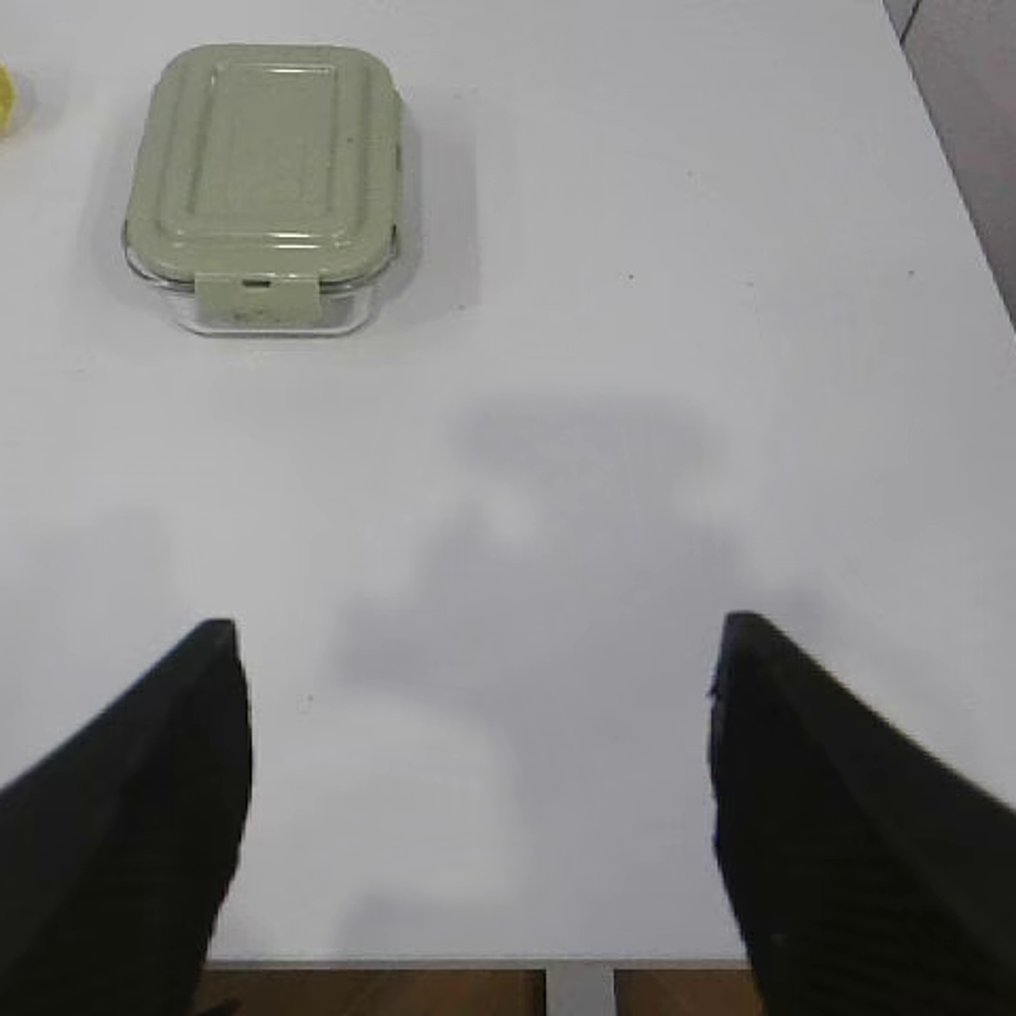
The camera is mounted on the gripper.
The lunch box @ (x=261, y=189): how wide?
[A] 9.5 inches [B] 6.3 inches [C] 4.2 inches [D] 2.8 inches
C
I want to know how far the lunch box @ (x=261, y=189) is from the camera.
[A] 16.4 inches [B] 9.2 inches
A
